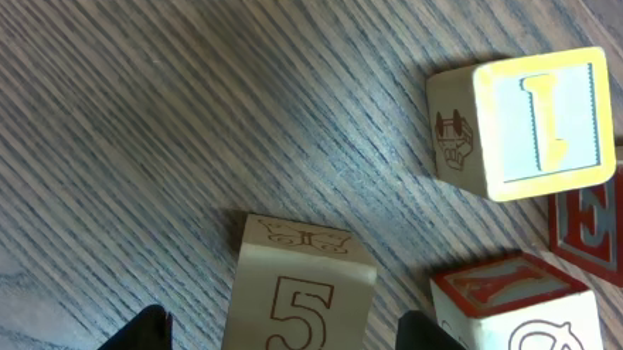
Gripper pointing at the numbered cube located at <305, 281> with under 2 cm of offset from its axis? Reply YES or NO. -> YES
